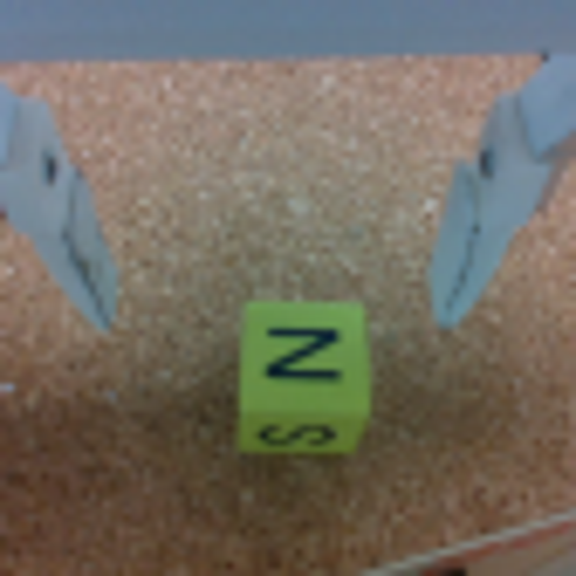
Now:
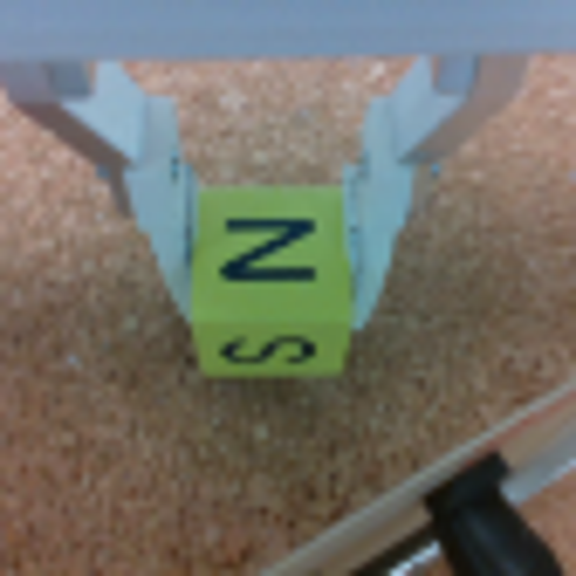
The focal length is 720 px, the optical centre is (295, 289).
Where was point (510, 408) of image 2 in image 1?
[472, 532]
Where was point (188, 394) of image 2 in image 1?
[196, 448]
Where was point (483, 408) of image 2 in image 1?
[447, 526]
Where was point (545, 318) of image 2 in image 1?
[522, 460]
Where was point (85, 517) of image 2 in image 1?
[85, 531]
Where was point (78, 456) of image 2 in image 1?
[93, 477]
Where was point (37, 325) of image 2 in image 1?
[90, 359]
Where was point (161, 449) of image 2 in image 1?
[161, 489]
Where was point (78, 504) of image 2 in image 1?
[82, 518]
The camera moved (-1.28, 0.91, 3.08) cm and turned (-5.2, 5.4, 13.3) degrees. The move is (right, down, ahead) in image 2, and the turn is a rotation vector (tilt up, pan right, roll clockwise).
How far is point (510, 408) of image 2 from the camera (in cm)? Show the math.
In image 1: (472, 532)
Lens distortion: small
Corrected for the turn = (472, 532) rotated by (5.2, -5.4, -13.3) degrees = (440, 420)
Disparity in x = 440 - 510 = -70 px
Pixels from centre = 440 - 295 = 145 px
Depth = (focal length * move right - pixels from centre * move ahead) / disparity = (720 * (-1.28) - 145 * 3.08) / (-70) = (-921.6 - 446.6) / (-70) = -1368.2 / (-70) = 19.5 cm
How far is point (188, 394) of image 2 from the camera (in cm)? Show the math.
In image 1: (196, 448)
Lens distortion: small
Corrected for the turn = (196, 448) rotated by (5.2, -5.4, -13.3) degrees = (161, 409)
Disparity in x = 161 - 188 = -27 px
Pixels from centre = 161 - 295 = -134 px
Depth = (focal length * move right - pixels from centre * move ahead) / disparity = (720 * (-1.28) - (-134) * 3.08) / (-27) = (-921.6 - (-412.72)) / (-27) = -508.88 / (-27) = 18.8 cm
